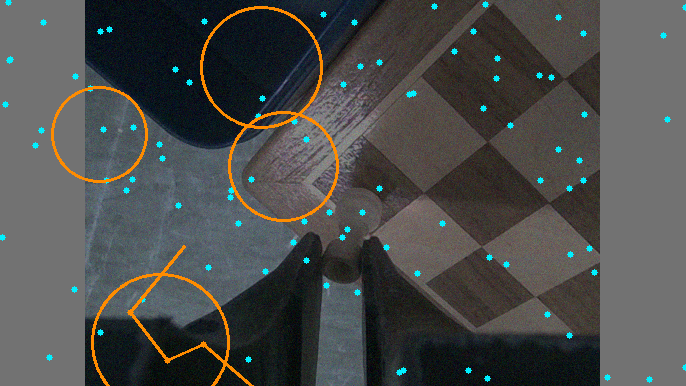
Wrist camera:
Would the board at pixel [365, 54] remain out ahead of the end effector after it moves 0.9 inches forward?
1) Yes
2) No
1) Yes
